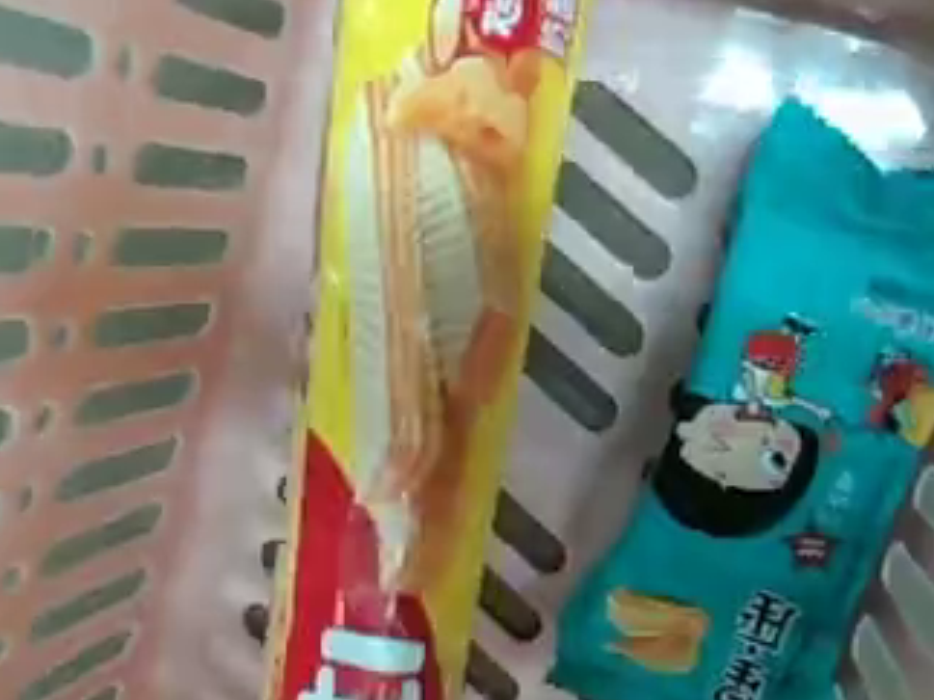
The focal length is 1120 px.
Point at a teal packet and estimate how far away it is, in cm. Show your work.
Pixel: (868, 276)
Edges: (685, 385), (912, 478)
Apparent size = √((912 - 685)² + (478 - 385)²) = 245 px
Physical size ≈ 4.5 cm
Depth = focal length × physical size / apparent size = 1120 × 4.5 / 245 = 20.6 cm
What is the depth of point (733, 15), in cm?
23.3
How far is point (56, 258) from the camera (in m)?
0.197
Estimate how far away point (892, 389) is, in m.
0.207
